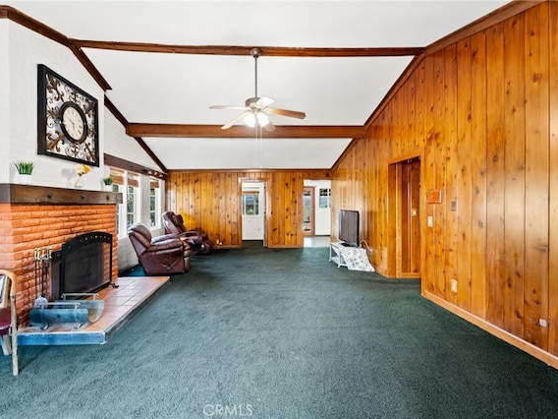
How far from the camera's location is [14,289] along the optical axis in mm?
1971

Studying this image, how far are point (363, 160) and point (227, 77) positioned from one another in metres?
3.38

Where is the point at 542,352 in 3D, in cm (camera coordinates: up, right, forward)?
(-122, 225, 230)

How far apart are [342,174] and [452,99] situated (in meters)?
3.99

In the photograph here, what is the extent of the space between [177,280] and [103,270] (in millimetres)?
1175

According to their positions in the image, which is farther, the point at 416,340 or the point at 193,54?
the point at 193,54

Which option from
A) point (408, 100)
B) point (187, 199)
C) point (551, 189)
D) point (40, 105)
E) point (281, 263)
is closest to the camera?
point (551, 189)

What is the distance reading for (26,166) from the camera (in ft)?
8.07

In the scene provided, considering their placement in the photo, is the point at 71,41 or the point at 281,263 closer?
the point at 71,41

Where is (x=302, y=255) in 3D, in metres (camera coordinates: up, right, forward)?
(-1.20, 0.59, 6.79)

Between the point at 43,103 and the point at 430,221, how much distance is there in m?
5.00

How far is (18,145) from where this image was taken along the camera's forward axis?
2516 millimetres

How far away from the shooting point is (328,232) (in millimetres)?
10822

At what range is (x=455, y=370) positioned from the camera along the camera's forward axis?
2136 mm

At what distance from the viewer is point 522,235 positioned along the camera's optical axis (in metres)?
2.47

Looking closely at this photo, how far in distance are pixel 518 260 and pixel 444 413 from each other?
5.42 ft

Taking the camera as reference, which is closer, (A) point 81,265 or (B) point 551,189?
(B) point 551,189

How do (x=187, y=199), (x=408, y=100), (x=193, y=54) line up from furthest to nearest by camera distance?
(x=187, y=199), (x=408, y=100), (x=193, y=54)

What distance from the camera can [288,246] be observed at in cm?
811

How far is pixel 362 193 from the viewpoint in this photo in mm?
5824

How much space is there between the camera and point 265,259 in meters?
6.30

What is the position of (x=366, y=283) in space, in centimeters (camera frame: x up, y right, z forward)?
(-124, 146, 439)

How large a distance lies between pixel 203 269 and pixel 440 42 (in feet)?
17.1
